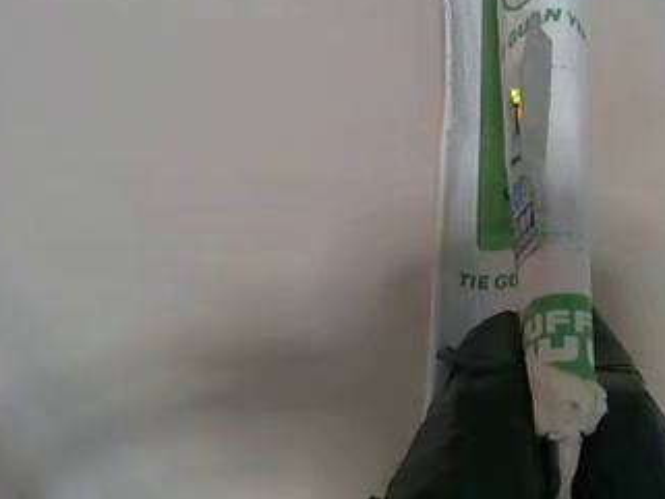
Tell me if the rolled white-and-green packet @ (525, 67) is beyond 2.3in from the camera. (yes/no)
yes
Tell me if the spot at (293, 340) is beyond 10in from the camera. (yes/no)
no
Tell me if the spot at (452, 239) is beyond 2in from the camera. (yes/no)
yes
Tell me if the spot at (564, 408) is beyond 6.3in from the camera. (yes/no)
no
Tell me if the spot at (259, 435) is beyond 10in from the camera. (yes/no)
no
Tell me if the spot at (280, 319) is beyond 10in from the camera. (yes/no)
no
